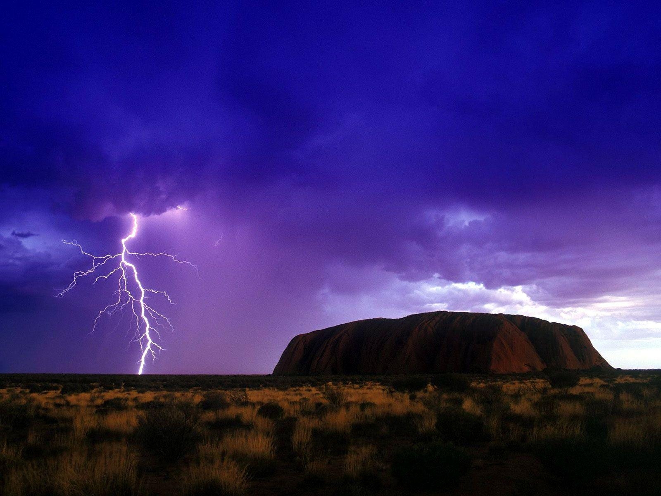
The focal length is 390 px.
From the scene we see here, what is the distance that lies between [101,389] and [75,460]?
2969 centimetres

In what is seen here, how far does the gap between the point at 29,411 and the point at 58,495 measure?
1186cm

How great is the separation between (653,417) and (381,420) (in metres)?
7.60

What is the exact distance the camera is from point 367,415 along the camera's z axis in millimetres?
13844

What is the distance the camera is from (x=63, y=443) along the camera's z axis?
9.51m

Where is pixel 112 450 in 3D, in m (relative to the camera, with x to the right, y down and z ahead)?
(-4.79, 4.47, 8.70)

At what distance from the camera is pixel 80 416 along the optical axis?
1438 cm

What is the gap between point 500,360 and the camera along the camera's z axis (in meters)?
71.3

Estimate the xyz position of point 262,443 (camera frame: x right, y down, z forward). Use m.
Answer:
(-1.49, 4.30, 8.67)

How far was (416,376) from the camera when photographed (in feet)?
91.7

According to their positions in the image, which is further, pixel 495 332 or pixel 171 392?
pixel 495 332

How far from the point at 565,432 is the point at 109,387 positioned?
37538 mm

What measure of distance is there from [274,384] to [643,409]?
109 ft

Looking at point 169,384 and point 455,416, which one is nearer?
point 455,416

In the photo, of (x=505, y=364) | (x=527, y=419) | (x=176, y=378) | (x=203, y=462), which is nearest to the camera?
(x=203, y=462)

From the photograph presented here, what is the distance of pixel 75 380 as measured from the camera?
51688 mm

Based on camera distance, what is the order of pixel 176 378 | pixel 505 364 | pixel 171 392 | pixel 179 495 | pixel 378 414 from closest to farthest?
pixel 179 495
pixel 378 414
pixel 171 392
pixel 176 378
pixel 505 364

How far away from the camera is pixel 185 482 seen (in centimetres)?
637

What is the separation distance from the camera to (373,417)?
13.5 metres

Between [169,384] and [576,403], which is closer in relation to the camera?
[576,403]

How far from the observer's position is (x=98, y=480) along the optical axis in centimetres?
593

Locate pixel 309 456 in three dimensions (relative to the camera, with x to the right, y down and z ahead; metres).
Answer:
(-0.44, 4.36, 8.26)

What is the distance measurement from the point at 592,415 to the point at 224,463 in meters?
10.3
